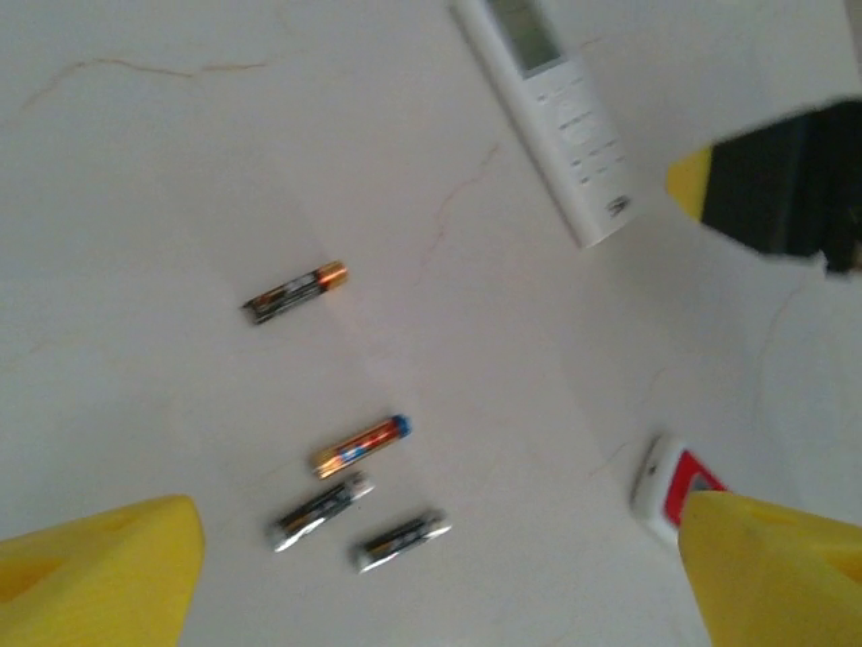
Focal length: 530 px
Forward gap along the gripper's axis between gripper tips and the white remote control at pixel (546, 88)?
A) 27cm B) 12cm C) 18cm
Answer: A) 27cm
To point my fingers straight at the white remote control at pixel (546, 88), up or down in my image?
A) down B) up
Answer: B) up
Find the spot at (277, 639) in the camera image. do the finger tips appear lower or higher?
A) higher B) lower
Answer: A) higher
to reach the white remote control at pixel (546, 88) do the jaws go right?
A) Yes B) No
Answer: A) Yes
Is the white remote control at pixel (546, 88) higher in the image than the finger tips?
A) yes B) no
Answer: A) yes
